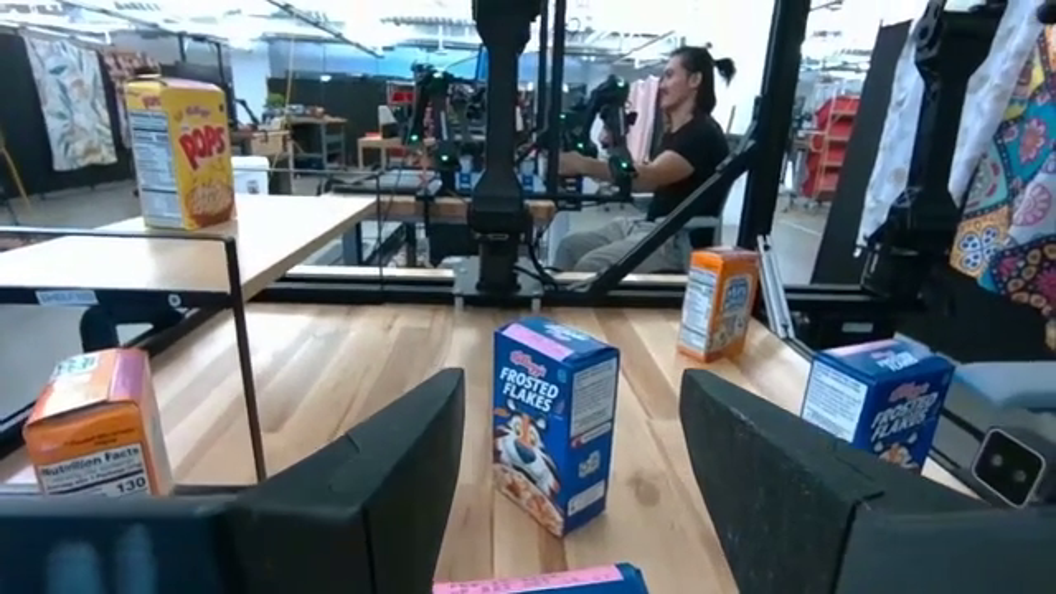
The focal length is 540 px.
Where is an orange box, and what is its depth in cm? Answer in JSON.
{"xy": [723, 266], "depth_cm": 56.8}
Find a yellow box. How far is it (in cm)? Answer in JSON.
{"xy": [177, 108], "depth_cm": 44.7}
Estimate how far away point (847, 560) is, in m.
0.06
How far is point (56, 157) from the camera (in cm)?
387.4
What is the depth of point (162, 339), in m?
0.58
